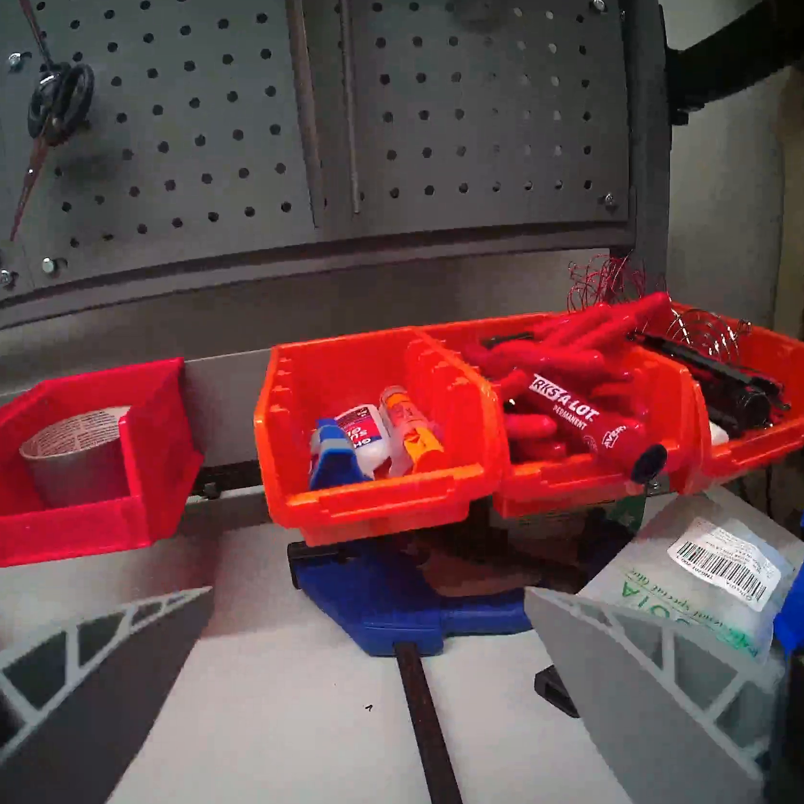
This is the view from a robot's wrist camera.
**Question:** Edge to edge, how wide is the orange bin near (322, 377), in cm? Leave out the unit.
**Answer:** 10.5

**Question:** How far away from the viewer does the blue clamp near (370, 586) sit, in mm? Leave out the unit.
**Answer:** 292

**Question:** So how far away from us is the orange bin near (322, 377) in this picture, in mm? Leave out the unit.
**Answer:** 334

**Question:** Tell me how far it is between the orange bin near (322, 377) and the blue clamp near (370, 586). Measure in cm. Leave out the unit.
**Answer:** 14.9

